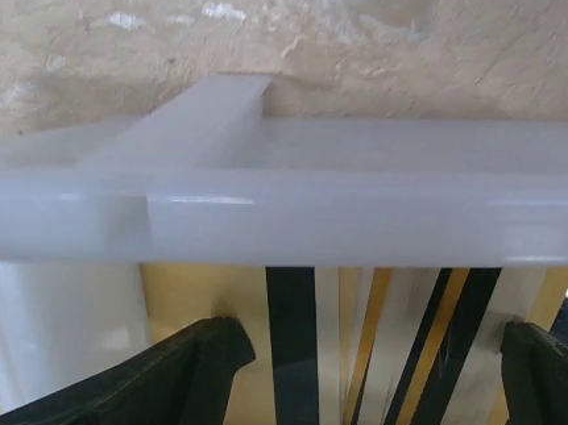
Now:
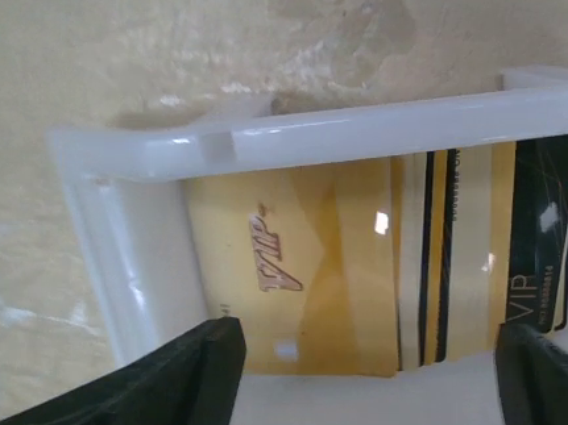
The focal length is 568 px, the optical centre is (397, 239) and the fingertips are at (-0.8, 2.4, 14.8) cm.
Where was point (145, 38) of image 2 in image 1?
out of view
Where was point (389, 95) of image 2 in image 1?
[449, 40]
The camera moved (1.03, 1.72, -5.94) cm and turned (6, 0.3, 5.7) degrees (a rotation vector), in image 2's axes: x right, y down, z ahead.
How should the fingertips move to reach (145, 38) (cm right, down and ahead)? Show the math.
Same point in image 1: out of view, so can't triangulate
Depth by eye ≈ 18.3 cm
Right of the camera = (x - centre x) · depth / focal length = (145 - 397) · 18.3 / 568 = -8.1 cm
Down from the camera = (y - centre y) · depth / focal length = (38 - 239) · 18.3 / 568 = -6.5 cm
Offset = (right, down, depth) - fingertips = (-8.1, -6.5, 18.3) - (-0.8, 2.4, 14.8) = (-7.3, -8.9, 3.5) cm
Between the fingers? no
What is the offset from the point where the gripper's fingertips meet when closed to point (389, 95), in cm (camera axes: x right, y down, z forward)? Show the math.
Same point in image 1: (449, 40)
Lens distortion: small
Corrected for the turn = (449, 40) rotated by (-6, -0.3, -5.7) degrees = (428, 101)
Disparity in x = 428 - 389 = 39 px
Pixels from centre = 428 - 397 = 31 px
Depth = (focal length · move right - pixels from centre · move ahead) / disparity = (568 · 1.03 - 31 · (-5.94)) / 39 = (585.04 - (-184.14)) / 39 = 769.18 / 39 = 19.7 cm
Right of the camera = (x - centre x) · depth / focal length = (389 - 397) · 19.7 / 568 = -0.3 cm
Down from the camera = (y - centre y) · depth / focal length = (95 - 239) · 19.7 / 568 = -5.0 cm
Offset = (right, down, depth) - fingertips = (-0.3, -5.0, 19.7) - (-0.8, 2.4, 14.8) = (0.5, -7.4, 4.9) cm
Between the fingers? no
